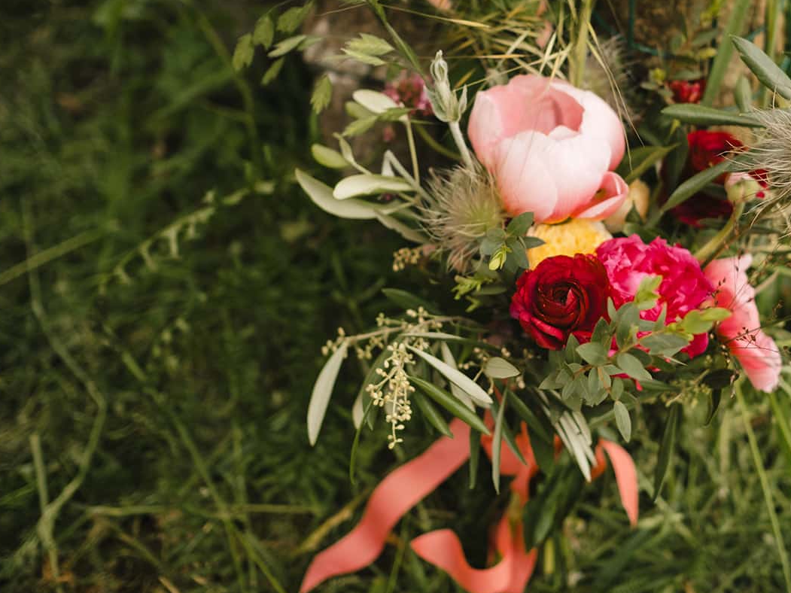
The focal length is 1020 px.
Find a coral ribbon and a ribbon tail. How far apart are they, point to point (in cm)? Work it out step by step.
Coral ribbon: at (447, 539), depth ≈ 59.3 cm
Ribbon tail: at (390, 507), depth ≈ 59.3 cm
Difference in the image plane ≈ 3.9 cm
Depth difference = 59.3 − 59.3 = 0.0 cm
Distance = √(difference in the image plane² + depth difference²) = √(3.9² + 0.0²) = 3.9 cm
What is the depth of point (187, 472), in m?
0.67
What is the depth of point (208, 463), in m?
0.66
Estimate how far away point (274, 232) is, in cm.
73.6
